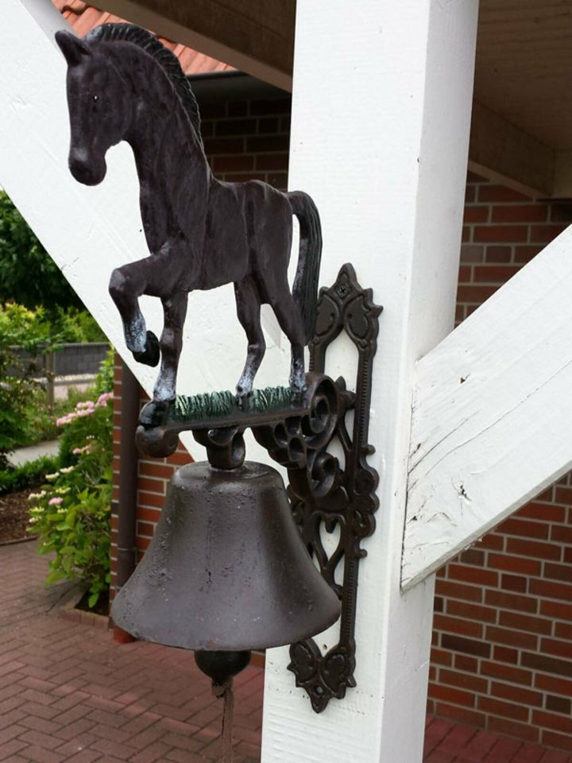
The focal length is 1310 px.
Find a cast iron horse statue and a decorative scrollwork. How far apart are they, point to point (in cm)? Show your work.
Cast iron horse statue: pixel (186, 205), depth ≈ 58.2 cm
Decorative scrollwork: pixel (337, 484), depth ≈ 70.4 cm
Gap across the image ≈ 15.2 cm
Depth gap = 70.4 - 58.2 = 12.2 cm
Total distance = √(gap across the image² + depth gap²) = √(15.2² + 12.2²) = 19.5 cm
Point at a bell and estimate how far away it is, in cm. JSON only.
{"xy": [226, 567], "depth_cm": 63.1}
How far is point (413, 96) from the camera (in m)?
0.672
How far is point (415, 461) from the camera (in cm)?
70.1
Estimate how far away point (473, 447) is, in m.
0.676
